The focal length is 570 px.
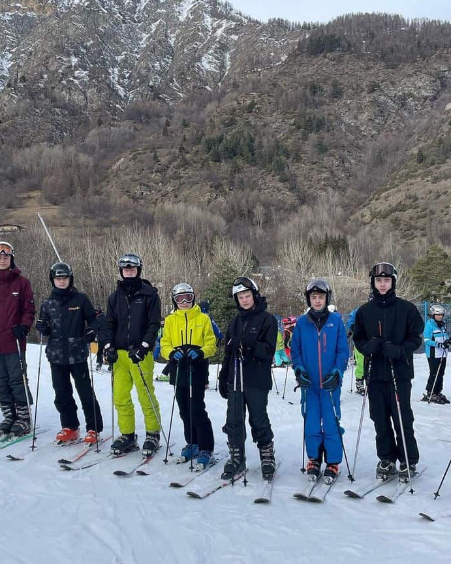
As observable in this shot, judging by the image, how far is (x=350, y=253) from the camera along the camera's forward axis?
50686mm

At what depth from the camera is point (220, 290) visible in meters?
29.1

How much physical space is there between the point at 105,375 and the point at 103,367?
954 mm

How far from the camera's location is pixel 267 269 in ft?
163

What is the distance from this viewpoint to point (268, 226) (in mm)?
77840

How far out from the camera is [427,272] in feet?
127

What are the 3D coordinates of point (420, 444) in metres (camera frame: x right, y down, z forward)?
(2.49, 2.08, 7.31)

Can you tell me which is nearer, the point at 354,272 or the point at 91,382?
the point at 91,382

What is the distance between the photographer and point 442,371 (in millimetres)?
11496

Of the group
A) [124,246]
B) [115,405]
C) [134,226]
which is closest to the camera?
[115,405]

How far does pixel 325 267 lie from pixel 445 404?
3331cm

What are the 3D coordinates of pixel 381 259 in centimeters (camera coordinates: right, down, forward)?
(1412, -198, 5285)

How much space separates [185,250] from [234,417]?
172 feet

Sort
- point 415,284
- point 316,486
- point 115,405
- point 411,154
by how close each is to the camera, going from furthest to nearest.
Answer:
point 411,154 > point 415,284 > point 115,405 > point 316,486

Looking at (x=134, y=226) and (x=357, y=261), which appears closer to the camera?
(x=357, y=261)

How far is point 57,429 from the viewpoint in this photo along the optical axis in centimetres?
711

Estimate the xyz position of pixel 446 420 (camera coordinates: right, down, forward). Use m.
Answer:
(3.50, 2.21, 9.13)

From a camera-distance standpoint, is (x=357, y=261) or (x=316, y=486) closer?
(x=316, y=486)

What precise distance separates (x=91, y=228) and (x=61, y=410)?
212ft

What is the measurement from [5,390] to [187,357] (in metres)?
2.48

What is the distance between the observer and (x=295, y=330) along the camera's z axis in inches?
230

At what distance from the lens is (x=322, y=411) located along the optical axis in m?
5.68

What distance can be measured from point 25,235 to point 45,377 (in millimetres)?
45726
